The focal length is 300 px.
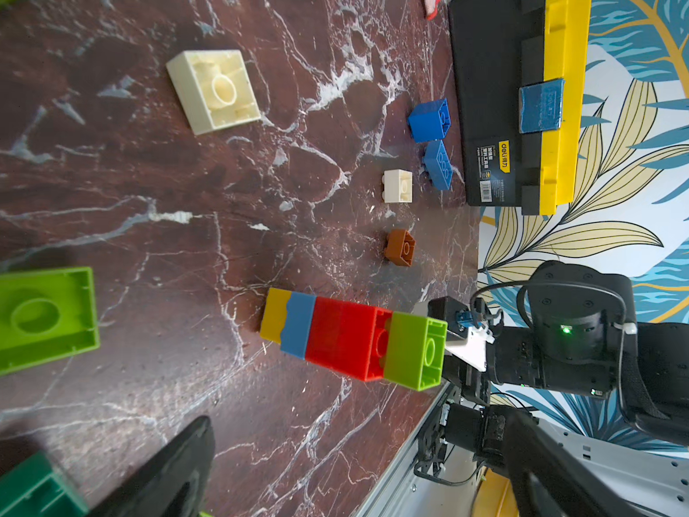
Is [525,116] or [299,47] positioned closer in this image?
[299,47]

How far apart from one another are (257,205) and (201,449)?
141mm

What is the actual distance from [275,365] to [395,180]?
0.21 metres

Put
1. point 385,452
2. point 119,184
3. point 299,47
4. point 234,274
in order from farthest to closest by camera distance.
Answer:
point 385,452 > point 299,47 > point 234,274 > point 119,184

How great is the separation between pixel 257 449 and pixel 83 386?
0.390 feet

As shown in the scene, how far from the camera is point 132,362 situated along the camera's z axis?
150mm

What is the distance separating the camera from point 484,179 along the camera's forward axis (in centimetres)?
54.9

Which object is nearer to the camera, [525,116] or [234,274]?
[234,274]

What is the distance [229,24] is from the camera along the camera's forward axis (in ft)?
0.58

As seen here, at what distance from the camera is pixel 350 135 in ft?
0.90

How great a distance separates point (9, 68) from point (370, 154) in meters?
0.24

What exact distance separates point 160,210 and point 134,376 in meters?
0.08

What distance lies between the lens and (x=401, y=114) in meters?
0.35

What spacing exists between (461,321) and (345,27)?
27.1cm

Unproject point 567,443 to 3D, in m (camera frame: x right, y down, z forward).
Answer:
(0.320, 0.248, 0.405)

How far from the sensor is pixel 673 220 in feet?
1.74

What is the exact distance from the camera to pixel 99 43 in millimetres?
133

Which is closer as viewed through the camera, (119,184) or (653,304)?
(119,184)

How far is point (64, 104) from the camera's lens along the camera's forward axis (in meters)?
0.12

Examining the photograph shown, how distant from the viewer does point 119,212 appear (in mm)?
142

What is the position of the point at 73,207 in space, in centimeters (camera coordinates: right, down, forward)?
(-11.3, -2.0, 12.9)

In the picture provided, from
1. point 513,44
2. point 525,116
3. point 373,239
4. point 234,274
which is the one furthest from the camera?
point 525,116

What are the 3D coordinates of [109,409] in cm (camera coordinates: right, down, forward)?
(-10.9, 6.6, 14.3)
